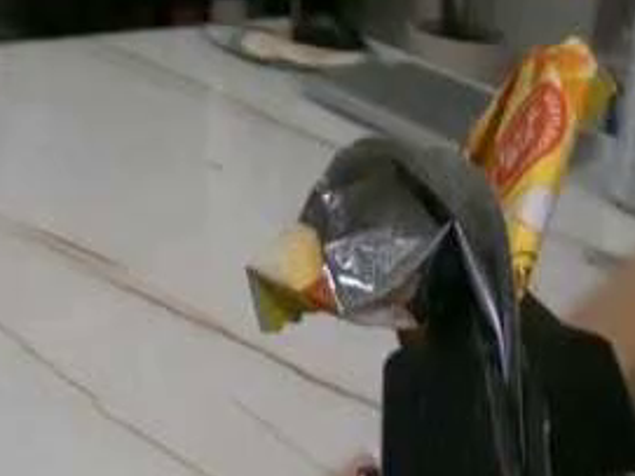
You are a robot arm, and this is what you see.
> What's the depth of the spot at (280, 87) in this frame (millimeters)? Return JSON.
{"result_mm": 935}
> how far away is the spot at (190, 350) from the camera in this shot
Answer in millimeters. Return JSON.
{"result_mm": 471}
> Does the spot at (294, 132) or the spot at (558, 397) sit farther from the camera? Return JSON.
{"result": "spot at (294, 132)"}
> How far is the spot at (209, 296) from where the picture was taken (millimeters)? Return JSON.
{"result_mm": 524}
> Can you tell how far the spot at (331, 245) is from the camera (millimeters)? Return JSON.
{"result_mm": 120}
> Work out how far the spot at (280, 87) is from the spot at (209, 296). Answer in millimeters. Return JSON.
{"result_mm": 444}
